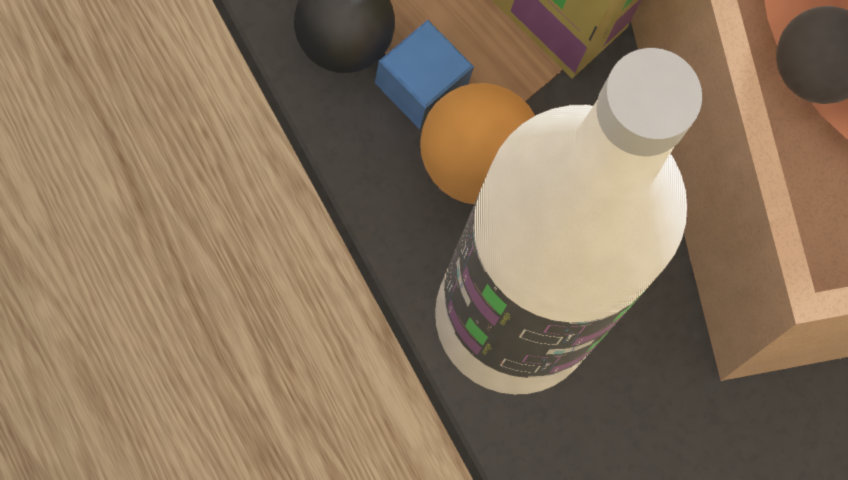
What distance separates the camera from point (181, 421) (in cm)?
172.4

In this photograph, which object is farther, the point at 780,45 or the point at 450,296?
the point at 780,45

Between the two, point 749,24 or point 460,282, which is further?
point 749,24

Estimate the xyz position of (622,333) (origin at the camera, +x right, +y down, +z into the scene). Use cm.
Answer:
(9.4, 4.4, 83.5)

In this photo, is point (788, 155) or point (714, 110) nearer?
point (714, 110)

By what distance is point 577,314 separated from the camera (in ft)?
2.185

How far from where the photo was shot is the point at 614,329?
2.741 ft

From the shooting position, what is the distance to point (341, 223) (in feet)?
2.768

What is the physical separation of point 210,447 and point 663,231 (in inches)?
45.07

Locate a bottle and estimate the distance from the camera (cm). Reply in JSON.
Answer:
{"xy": [570, 228], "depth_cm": 61.6}

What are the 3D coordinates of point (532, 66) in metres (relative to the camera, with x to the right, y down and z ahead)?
(0.053, -0.085, 0.866)

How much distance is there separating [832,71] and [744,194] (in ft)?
0.314

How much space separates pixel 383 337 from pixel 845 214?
3.109 feet

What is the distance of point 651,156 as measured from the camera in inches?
22.05

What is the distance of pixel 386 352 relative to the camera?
176.1 centimetres

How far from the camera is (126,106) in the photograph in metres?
1.806

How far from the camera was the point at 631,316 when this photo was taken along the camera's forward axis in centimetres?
83.8

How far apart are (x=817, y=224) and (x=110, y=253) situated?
3.411 ft
